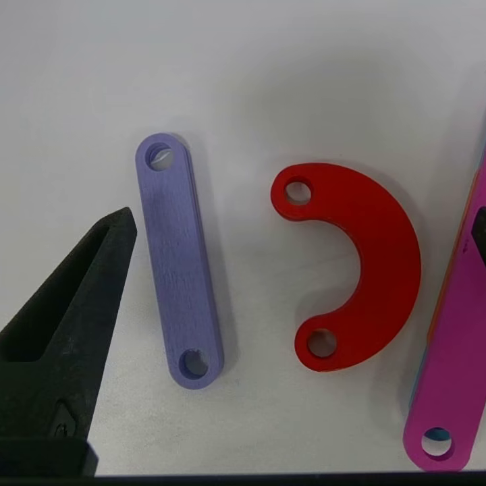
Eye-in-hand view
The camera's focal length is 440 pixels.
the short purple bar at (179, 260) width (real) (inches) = 0.8
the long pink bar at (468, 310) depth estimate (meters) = 0.136
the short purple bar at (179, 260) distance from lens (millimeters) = 149
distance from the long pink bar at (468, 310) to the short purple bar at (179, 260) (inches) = 3.8
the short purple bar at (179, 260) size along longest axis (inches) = 3.5
